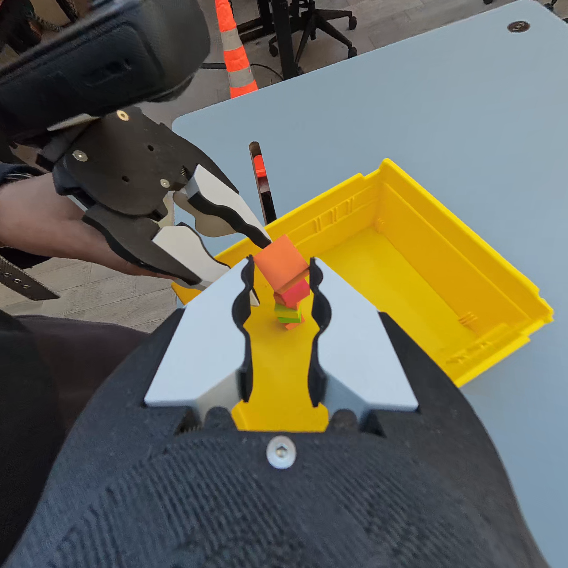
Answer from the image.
For the log: distance between point [92, 45] and point [73, 261], in cm? Leave out the unit. Answer: 190.3
How much distance lies between point [479, 79] and point [269, 233], point to point, in cm? Leave out the unit. Answer: 48.6
From this vantage point, how far off is point [479, 79], in cm? Leave out the unit. Answer: 42.6
Give the depth of point [55, 221] relative to the camera. I need it in cm. Leave out the unit. Answer: 15.8
Which one is less deep in the scene, point [269, 233] or point [92, 45]? Answer: point [92, 45]
